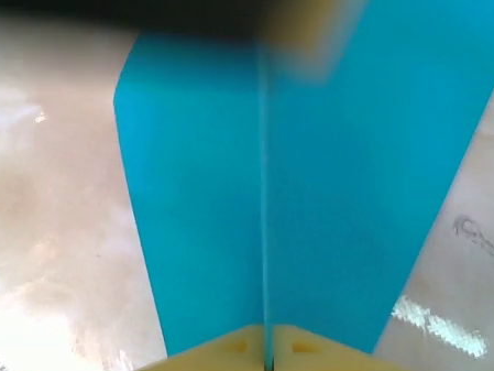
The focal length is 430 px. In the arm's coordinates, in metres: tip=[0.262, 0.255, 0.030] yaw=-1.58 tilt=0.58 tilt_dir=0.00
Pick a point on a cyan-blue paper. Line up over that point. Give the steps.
Cyan-blue paper: pixel (315, 184)
Where the gripper would land: (272, 324)
Offset right in the image ≈ 0.012 m
Offset up in the image ≈ 0.037 m
Image right, in the arm's axes = (cos(yaw), sin(yaw)) = (cos(-1.58), sin(-1.58)) = (-0.009, -1.000)
Image up, in the arm's axes = (-sin(yaw), cos(yaw)) = (1.000, -0.009)
Move = offset right × image right + offset up × image up = 0.012 × (-0.009, -1.000) + 0.037 × (1.000, -0.009) = (0.037, -0.012) m
Target = tip + move = (0.262, 0.255) + (0.037, -0.012) = (0.299, 0.243) m
Distance to move = √(0.037² + (-0.012)²) = 0.039 m
Lined up before the move (within 0.02 m)? 0.039 ≥ 0.02, so no
